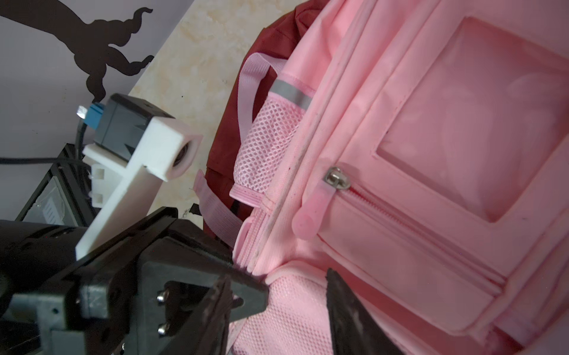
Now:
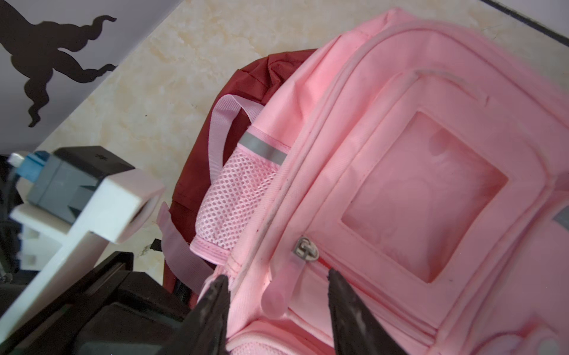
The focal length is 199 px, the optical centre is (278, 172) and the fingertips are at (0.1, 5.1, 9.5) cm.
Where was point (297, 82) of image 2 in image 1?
[325, 20]
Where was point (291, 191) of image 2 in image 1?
[321, 125]
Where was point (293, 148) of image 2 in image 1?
[322, 83]
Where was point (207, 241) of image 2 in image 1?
[244, 186]
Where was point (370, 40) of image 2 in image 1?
out of view
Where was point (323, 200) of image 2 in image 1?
[354, 130]
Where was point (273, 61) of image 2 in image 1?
[300, 11]
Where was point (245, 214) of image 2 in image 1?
[278, 159]
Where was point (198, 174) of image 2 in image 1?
[228, 141]
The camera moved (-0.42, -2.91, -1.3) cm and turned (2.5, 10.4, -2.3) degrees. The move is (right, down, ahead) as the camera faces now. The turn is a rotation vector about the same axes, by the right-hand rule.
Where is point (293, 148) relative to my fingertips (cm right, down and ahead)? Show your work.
Match in image 1: (322, 83)
Lens distortion: small
Corrected for the turn = (322, 83) rotated by (-2.5, -10.4, 2.3) degrees = (288, 96)
Shift in y = 96 - 148 = -52 px
Pixels from centre = 96 - 172 = -76 px
Depth = (focal length · move down - pixels from centre · move ahead) / shift = (199 · (-2.91) - (-76) · (-1.3)) / (-52) = (-579.09 - 98.8) / (-52) = -677.89 / (-52) = 13.0 cm
Right of the camera = (x - centre x) · depth / focal length = (293 - 278) · 13.0 / 199 = 1.0 cm
Down from the camera = (y - centre y) · depth / focal length = (148 - 172) · 13.0 / 199 = -1.6 cm
Offset = (right, down, depth) - fingertips = (1.0, -1.6, 13.0) - (0.1, 5.1, 9.5) = (0.9, -6.7, 3.5) cm
Is that point where the fingertips would close? no
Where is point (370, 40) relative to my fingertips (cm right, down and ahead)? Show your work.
Match in image 1: out of view, so can't triangulate
Estimated depth ≈ 13.4 cm
Right of the camera ≈ 6.2 cm
Down from the camera ≈ -8.3 cm
Offset = (right, down, depth) - fingertips = (6.2, -8.3, 13.4) - (0.1, 5.1, 9.5) = (6.1, -13.4, 3.9) cm
Is that point where the fingertips would close? no
